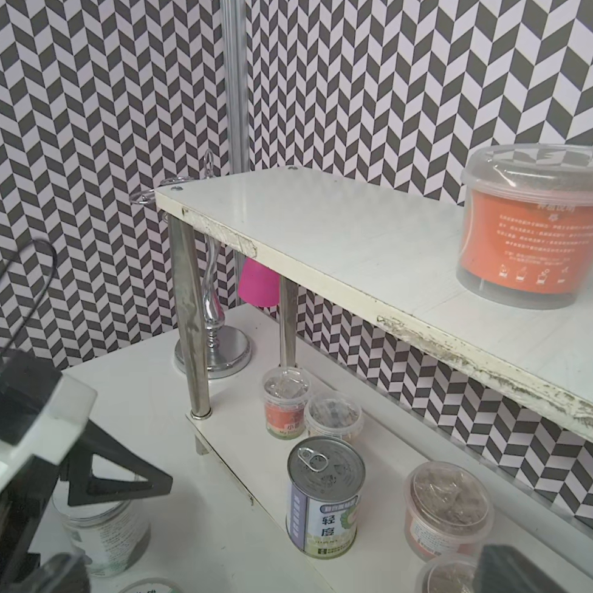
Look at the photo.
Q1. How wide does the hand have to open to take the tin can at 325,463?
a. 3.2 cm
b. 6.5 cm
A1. b

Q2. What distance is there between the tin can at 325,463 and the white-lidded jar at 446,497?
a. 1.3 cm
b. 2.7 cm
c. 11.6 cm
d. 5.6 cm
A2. c

